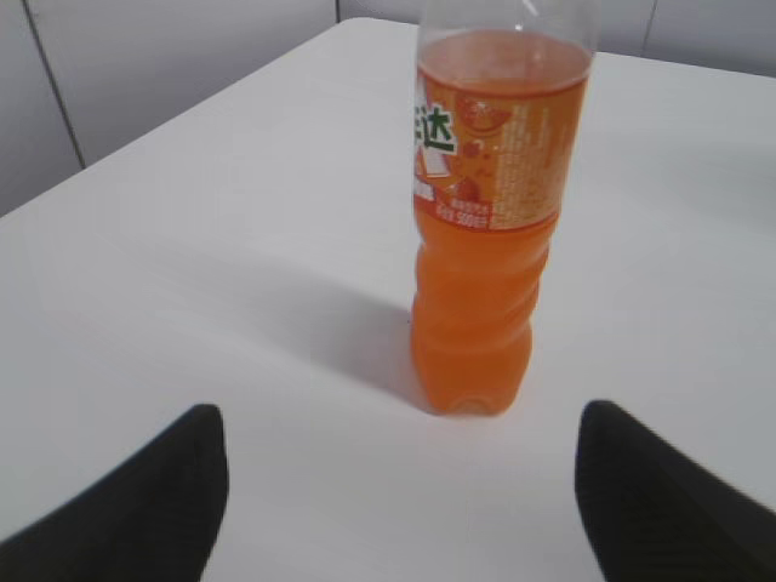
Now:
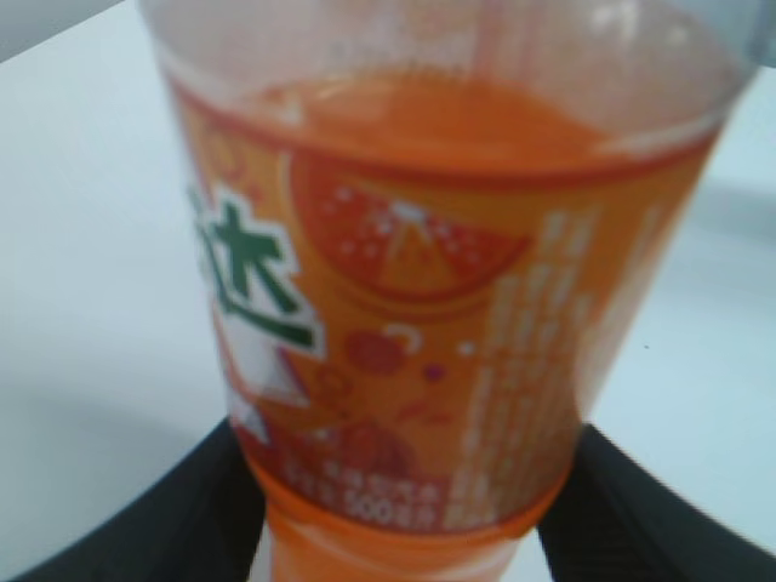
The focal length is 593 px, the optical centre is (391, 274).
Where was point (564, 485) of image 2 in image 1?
on the gripper
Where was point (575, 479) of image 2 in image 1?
on the gripper
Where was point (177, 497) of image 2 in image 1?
on the gripper
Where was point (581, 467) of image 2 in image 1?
on the gripper
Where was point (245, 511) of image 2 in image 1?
on the gripper
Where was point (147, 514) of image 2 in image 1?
on the gripper
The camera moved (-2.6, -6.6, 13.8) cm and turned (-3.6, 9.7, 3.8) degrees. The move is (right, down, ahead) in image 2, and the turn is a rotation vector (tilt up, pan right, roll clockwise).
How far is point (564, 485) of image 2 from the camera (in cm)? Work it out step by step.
Match in image 1: it moves with the camera, so can't triangulate
Depth ≈ 10.1 cm
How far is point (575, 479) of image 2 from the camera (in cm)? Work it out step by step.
Match in image 1: it moves with the camera, so can't triangulate
Depth ≈ 9.7 cm
